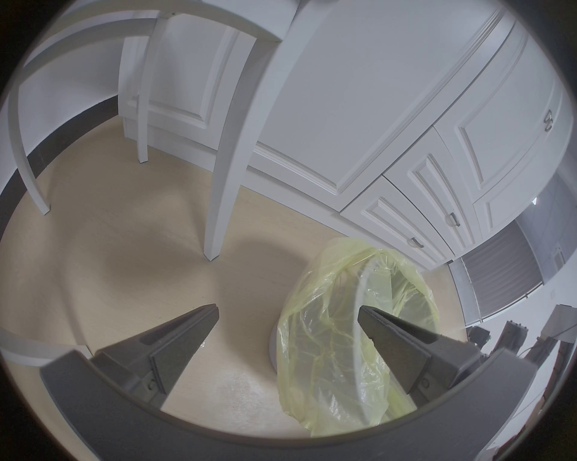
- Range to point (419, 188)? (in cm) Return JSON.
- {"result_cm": 36.6}
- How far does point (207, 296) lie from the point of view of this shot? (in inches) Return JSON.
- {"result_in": 10.6}
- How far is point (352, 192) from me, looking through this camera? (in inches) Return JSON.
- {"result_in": 16.8}
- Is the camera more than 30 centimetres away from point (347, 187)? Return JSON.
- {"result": true}
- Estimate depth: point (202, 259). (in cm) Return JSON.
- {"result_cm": 30.1}
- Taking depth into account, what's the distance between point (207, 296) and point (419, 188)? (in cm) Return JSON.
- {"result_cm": 60.5}
